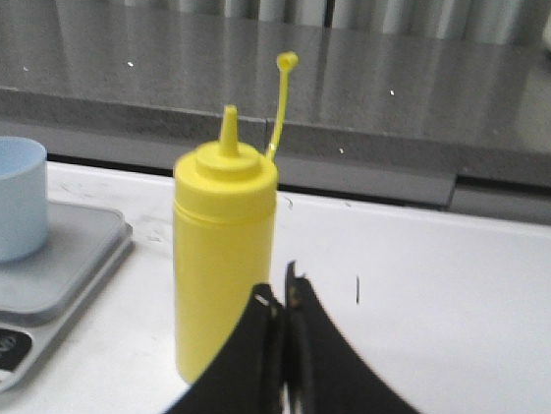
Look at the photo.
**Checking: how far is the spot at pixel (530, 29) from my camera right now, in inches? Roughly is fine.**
39

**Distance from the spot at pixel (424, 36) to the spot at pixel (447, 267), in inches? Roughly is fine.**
28

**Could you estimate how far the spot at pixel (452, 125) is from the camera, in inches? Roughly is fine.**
23

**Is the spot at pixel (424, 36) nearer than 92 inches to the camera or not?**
yes

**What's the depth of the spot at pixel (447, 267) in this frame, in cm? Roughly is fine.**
49

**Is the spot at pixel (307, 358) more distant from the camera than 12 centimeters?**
no

